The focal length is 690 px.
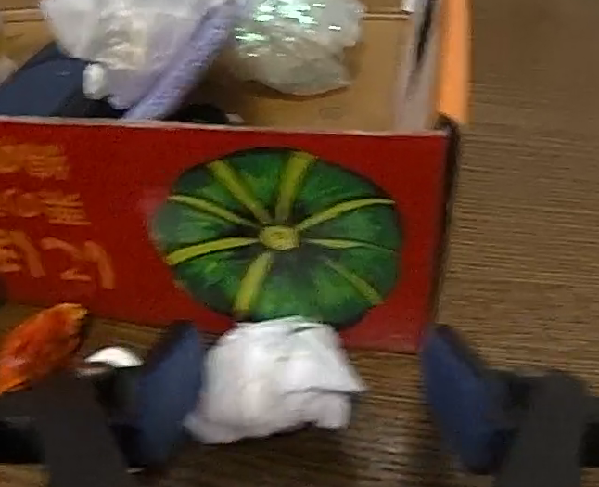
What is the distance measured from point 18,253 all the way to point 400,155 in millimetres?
112

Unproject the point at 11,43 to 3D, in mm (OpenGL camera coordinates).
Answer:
(-169, 114, -367)

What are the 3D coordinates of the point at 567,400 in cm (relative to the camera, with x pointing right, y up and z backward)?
(3.6, -2.2, -8.7)

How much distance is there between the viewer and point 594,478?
14.2cm

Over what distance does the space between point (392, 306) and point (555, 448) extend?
9.7cm

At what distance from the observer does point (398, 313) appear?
0.566 ft

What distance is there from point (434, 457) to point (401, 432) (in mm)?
11

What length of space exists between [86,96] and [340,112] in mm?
109

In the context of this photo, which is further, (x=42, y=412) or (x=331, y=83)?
(x=331, y=83)

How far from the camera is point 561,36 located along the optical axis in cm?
33.5

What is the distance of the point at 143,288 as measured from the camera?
0.605ft

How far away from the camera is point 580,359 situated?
0.18 metres

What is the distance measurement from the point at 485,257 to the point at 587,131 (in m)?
0.09

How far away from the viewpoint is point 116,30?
0.18 m

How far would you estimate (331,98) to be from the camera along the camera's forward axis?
289mm

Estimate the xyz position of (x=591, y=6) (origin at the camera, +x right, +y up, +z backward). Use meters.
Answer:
(0.174, 0.138, -0.368)

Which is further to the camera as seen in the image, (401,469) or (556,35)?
(556,35)

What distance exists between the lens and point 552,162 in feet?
0.82

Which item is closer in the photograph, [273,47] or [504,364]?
[504,364]

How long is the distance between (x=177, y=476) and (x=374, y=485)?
4.7 centimetres

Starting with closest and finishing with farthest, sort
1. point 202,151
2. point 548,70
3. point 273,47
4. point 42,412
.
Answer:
point 42,412, point 202,151, point 273,47, point 548,70

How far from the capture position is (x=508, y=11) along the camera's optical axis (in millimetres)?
365

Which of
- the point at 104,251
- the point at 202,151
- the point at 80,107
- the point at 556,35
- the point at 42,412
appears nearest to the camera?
the point at 42,412
